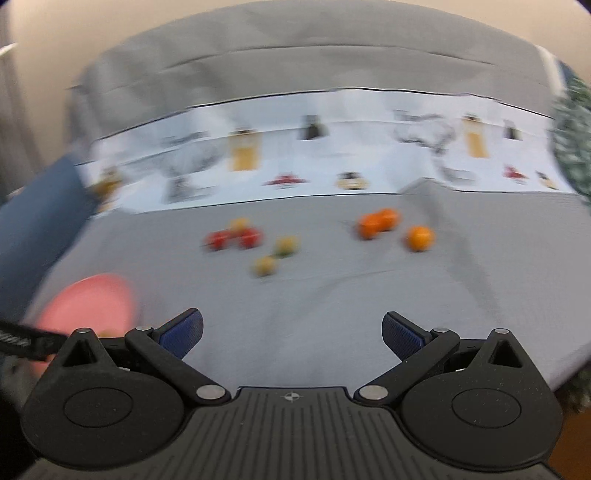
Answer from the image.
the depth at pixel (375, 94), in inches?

24in

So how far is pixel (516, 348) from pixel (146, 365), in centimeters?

12cm

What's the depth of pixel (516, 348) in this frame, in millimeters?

65mm

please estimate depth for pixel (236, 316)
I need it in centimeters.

33cm

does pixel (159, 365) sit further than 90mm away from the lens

no

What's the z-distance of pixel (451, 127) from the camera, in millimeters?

579mm

